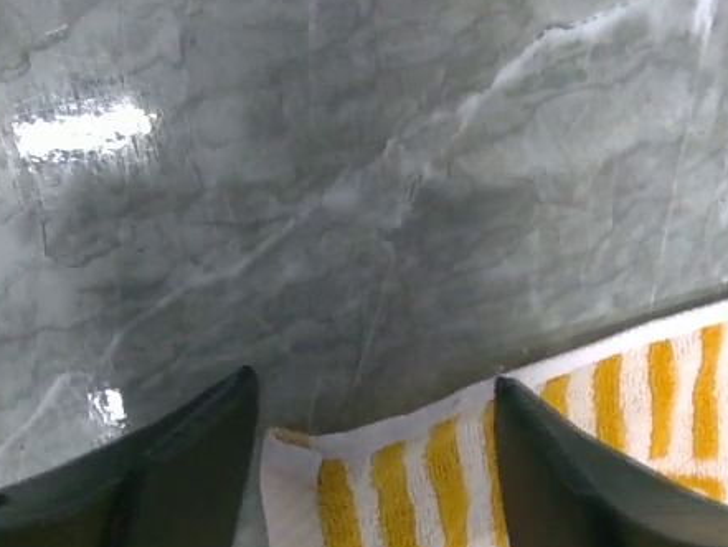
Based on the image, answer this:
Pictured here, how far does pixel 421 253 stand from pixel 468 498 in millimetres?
70

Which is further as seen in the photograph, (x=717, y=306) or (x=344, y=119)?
(x=717, y=306)

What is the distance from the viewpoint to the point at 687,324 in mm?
173

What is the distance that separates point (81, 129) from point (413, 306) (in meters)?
0.081

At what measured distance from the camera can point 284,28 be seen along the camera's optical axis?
5.36 inches

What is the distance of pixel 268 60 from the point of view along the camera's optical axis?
0.137m

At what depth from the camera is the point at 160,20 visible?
131 millimetres

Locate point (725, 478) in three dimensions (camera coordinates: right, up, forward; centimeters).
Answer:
(11.1, -6.2, 18.7)

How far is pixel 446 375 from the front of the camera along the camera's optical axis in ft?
0.538

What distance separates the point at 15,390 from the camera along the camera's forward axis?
0.469 feet

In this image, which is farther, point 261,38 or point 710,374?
point 710,374

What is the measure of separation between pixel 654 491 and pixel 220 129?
0.349 ft

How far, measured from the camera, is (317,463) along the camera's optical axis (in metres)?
0.162

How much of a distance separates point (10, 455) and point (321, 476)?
7.1 centimetres

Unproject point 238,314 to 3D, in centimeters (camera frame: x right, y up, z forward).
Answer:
(-2.8, -1.0, 14.9)

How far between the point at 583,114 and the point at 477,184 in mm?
31

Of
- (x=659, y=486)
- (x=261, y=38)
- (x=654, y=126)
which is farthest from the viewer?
(x=654, y=126)

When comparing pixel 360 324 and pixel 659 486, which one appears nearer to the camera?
pixel 659 486

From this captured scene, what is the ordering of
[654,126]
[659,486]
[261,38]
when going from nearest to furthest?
[659,486] < [261,38] < [654,126]

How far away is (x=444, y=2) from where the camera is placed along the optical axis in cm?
14.1

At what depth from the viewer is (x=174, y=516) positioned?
97 mm

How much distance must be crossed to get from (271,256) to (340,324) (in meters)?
0.023

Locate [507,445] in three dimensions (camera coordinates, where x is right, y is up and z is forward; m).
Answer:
(0.028, -0.034, 0.125)
